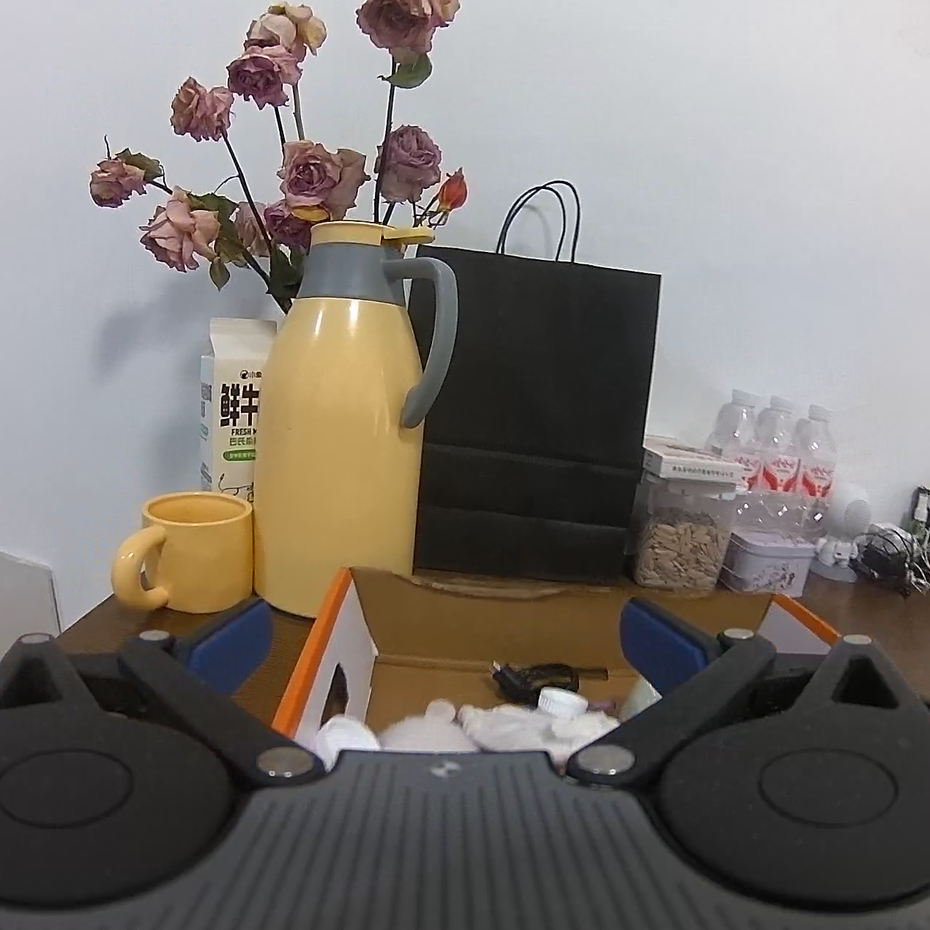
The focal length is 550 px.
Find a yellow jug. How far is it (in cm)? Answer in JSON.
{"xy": [346, 392], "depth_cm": 39.6}
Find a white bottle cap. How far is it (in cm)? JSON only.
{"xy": [562, 703], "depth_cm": 29.8}
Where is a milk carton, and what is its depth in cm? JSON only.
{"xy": [240, 343], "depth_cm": 48.2}
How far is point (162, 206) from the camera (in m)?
0.395
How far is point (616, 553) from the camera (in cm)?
55.5
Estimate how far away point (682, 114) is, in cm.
56.8
